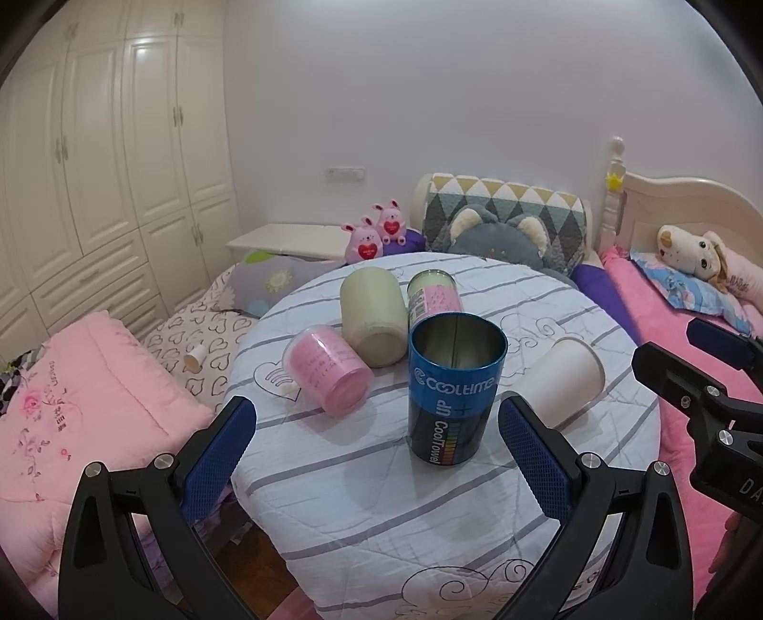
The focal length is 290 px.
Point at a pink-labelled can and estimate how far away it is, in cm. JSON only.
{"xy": [434, 297], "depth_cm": 31.3}
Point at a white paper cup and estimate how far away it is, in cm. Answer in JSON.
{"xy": [564, 381], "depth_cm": 20.4}
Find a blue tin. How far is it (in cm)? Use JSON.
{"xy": [453, 387], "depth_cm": 16.5}
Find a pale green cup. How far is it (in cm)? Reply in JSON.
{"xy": [375, 314], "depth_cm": 29.8}
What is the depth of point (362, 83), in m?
1.114
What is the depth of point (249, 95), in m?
1.372
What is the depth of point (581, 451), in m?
0.194
